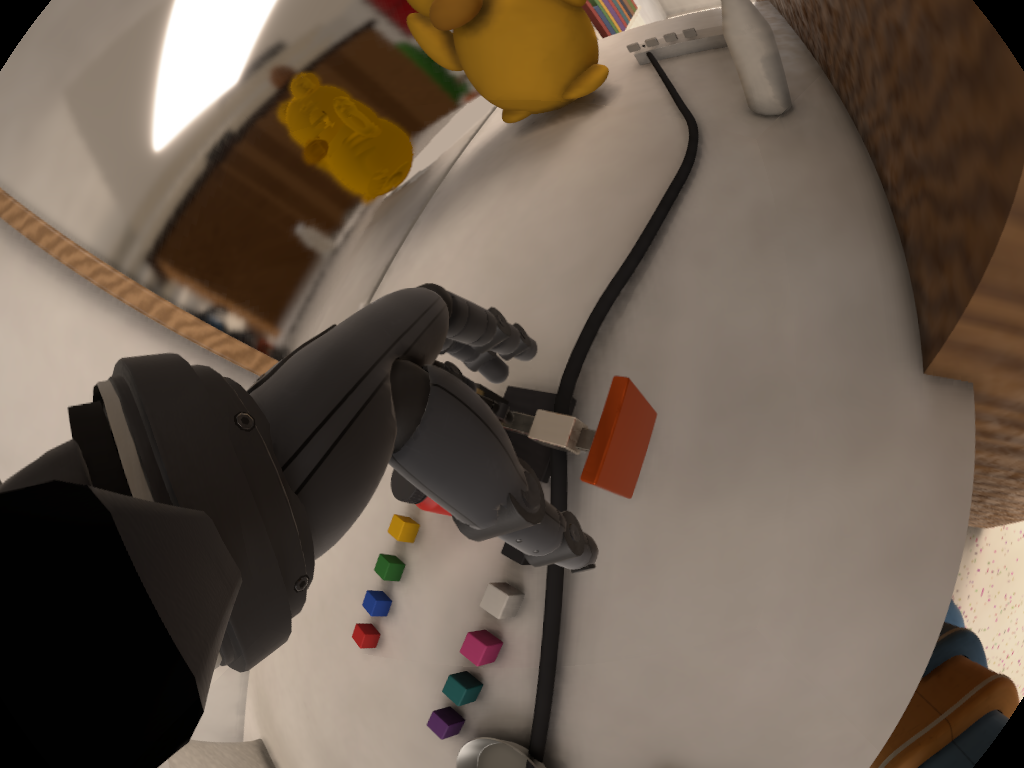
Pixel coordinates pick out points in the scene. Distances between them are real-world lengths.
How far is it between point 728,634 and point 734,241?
377 mm

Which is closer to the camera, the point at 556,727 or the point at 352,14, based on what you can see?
the point at 556,727

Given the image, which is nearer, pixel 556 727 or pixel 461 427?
pixel 461 427

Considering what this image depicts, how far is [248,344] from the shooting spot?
2.139ft

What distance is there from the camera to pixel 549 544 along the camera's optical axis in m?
0.116

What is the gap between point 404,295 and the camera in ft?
0.365

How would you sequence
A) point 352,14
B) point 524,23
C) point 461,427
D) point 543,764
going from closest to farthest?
point 461,427 → point 543,764 → point 524,23 → point 352,14

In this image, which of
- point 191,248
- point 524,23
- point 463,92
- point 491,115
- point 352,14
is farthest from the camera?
point 491,115

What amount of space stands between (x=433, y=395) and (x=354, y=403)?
0.022 meters

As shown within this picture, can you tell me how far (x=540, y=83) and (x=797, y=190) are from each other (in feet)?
1.874

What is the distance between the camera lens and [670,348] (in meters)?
0.328

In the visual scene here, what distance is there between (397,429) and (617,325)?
0.335 m

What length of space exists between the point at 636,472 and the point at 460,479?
0.193 m

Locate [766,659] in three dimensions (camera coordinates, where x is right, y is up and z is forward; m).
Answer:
(0.189, -0.205, 0.165)

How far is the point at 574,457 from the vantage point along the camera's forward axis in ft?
1.135

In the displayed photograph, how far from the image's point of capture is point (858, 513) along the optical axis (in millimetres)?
168

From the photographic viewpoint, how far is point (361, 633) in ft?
1.244

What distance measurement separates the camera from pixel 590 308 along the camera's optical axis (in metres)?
0.410

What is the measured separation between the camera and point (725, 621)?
7.89 inches

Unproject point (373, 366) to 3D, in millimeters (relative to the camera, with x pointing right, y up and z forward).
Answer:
(-31, 4, 78)

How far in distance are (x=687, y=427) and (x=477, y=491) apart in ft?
0.833

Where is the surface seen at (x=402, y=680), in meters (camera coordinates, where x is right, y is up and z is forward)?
(-0.141, -0.383, 0.342)
